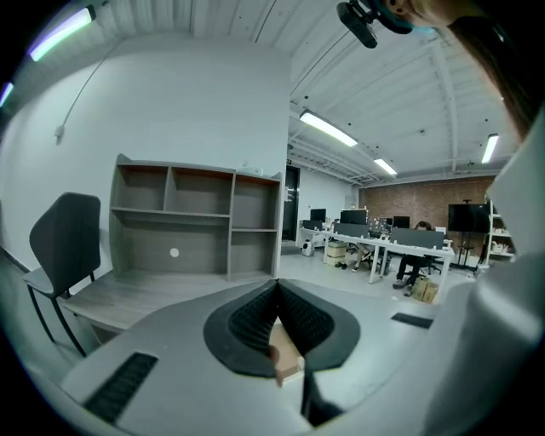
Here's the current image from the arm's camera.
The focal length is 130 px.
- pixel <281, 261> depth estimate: 9.7 feet
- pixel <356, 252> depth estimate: 12.2 feet
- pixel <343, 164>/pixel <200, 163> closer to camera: pixel <200, 163>
